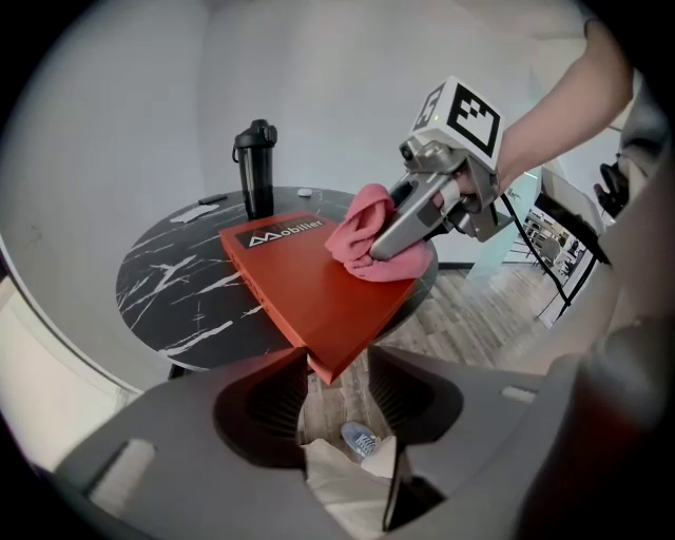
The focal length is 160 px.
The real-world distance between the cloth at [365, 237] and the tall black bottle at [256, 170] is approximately 30.9 centimeters.
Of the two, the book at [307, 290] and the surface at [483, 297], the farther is the surface at [483, 297].
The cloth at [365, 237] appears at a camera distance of 14.2 centimeters.
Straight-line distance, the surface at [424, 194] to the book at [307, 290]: 13.3 centimeters.
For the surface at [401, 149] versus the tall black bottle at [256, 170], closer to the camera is the surface at [401, 149].
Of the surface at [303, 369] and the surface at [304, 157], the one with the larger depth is the surface at [304, 157].
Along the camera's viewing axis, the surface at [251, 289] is 16.5 centimeters out.
